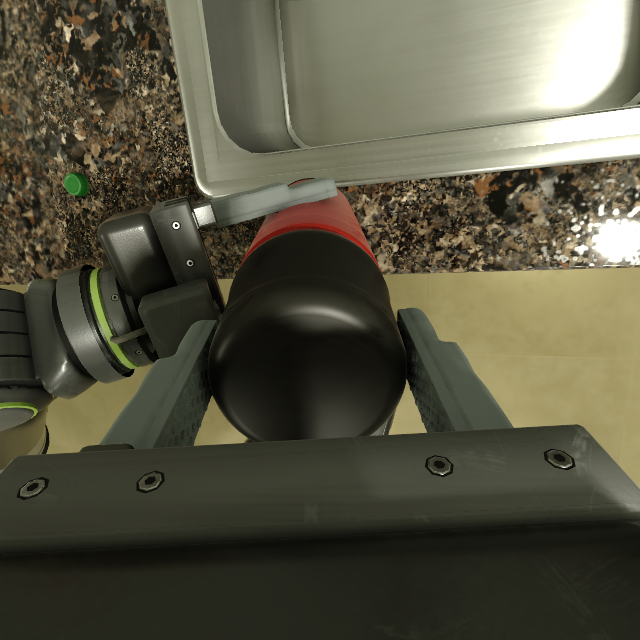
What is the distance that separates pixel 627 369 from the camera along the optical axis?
1.198 meters

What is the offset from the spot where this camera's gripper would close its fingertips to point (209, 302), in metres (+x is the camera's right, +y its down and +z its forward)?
(-0.052, -0.015, 0.038)

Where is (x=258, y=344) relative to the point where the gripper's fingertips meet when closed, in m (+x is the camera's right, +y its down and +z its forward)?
(-0.015, 0.001, -0.041)

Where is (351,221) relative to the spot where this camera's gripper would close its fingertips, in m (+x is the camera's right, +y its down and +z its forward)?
(0.023, -0.063, 0.061)

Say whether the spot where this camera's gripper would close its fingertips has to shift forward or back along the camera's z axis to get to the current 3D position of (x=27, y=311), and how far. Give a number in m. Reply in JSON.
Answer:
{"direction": "forward", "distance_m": 0.055}

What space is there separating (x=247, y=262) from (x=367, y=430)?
0.280 ft

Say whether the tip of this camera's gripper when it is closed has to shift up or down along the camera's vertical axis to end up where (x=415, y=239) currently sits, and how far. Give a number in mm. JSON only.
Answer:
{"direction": "up", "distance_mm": 86}

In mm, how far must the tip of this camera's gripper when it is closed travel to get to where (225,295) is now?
1411

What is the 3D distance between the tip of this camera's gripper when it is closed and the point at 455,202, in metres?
0.268

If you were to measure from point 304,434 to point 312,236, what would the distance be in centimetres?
8.0

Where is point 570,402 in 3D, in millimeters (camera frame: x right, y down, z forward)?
(812, 267, 1275)

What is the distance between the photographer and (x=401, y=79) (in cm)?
49.7

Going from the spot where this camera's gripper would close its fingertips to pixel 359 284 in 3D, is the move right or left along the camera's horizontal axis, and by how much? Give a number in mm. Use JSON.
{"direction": "right", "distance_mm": 18}

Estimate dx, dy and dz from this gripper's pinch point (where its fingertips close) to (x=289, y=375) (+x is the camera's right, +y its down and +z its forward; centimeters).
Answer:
(-0.5, 1.2, -3.6)

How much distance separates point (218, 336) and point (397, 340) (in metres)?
0.057

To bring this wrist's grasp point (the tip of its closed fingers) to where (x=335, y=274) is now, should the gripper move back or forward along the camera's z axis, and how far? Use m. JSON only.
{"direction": "back", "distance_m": 0.033}

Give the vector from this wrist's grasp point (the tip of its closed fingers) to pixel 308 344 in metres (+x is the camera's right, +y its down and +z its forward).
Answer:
(0.001, 0.001, -0.041)

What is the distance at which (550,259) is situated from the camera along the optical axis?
359mm

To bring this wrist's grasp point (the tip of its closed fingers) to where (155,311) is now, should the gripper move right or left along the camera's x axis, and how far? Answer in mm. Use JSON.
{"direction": "left", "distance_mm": 77}

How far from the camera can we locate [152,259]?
206mm
